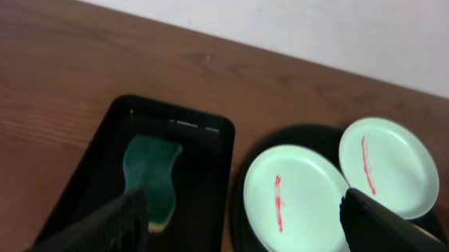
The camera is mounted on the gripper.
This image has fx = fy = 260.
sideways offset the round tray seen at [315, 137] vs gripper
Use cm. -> About 13.2 centimetres to the right.
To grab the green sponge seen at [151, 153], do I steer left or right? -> Left, as far as I can tell.
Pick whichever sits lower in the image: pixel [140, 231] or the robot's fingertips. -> In the image, pixel [140, 231] appears lower than the robot's fingertips.
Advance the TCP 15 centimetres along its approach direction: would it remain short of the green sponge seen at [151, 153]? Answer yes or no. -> Yes.
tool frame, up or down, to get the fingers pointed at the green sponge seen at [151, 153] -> Move the gripper down.
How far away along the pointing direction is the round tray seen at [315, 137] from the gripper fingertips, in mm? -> About 346 millimetres, forward only.
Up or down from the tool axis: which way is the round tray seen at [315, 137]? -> It's down in the gripper's frame.
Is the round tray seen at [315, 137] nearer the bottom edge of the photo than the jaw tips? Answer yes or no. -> No.
